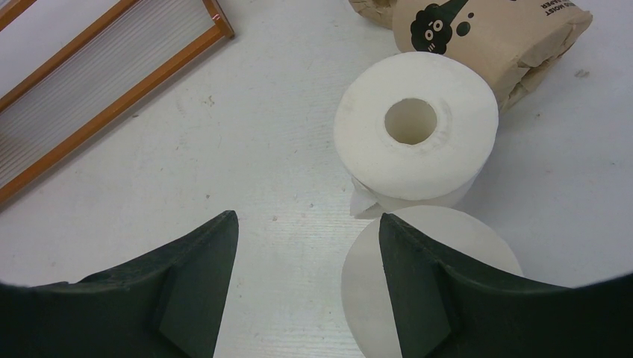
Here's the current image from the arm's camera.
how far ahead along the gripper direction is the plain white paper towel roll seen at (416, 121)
4.0 in or so.
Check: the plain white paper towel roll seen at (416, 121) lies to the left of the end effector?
no
